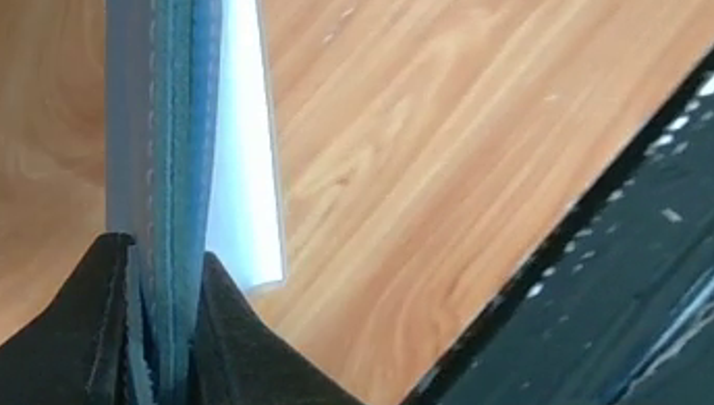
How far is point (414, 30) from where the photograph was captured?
11.47 inches

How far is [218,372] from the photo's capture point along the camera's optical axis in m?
0.09

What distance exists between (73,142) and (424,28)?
11.7cm

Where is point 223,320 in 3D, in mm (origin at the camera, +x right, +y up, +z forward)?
(-16, -14, 107)

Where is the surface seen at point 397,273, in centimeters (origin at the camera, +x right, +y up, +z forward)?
(1.2, -2.4, 32.3)

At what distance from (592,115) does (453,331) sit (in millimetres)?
91

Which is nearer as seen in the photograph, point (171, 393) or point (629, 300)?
point (171, 393)

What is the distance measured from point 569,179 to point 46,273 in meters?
0.19

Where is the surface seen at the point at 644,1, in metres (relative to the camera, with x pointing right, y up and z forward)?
(0.094, 0.068, 0.325)

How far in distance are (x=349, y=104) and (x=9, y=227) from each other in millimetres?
114

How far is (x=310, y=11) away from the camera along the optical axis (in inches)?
10.78

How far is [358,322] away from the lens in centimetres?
32.4

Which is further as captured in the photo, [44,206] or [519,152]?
[519,152]

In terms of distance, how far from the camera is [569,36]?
31.7cm

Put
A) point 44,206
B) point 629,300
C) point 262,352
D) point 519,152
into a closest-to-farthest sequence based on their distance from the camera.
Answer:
point 262,352 < point 44,206 < point 519,152 < point 629,300

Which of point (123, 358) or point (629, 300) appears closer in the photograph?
point (123, 358)

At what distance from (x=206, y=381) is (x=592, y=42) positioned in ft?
0.85

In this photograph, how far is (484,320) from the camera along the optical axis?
0.35m

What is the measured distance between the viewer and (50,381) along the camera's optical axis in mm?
85

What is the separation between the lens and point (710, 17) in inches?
13.34

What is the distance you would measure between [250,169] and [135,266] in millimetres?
83

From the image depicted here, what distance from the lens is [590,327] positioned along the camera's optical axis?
1.206 feet

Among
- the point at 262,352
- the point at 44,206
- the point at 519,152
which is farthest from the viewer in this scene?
the point at 519,152
